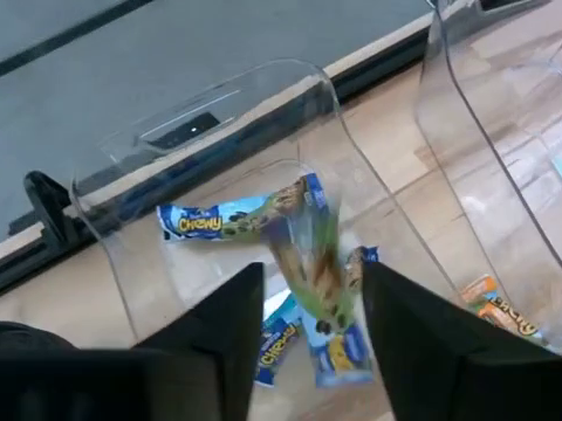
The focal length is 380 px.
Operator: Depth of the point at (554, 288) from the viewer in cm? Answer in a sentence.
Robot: It's about 27.8 cm away.
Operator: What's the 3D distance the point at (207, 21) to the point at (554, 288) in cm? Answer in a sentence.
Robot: It comes to 173.1 cm.
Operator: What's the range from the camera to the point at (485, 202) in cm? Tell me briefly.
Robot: 30.6 cm.
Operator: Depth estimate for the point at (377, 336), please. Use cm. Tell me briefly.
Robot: 9.2 cm.
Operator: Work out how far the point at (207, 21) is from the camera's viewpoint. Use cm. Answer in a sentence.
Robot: The camera is 166.7 cm from the point at (207, 21).
